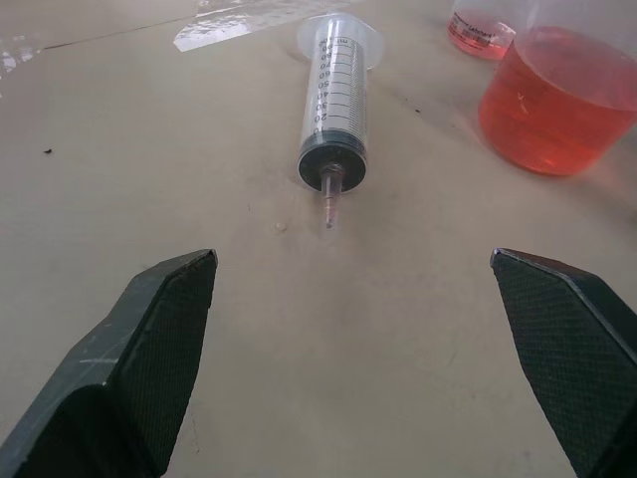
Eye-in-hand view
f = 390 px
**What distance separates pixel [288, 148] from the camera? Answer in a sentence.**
Pixel [288, 148] lies at roughly 20.7 cm from the camera.

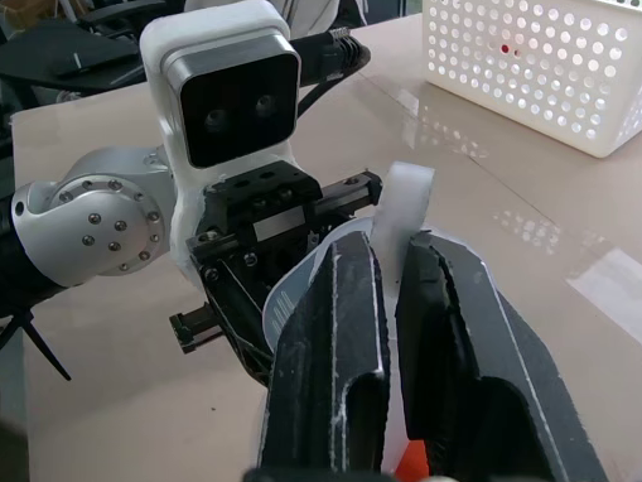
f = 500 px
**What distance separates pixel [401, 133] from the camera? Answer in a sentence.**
Pixel [401, 133] lies at roughly 47.8 cm from the camera.

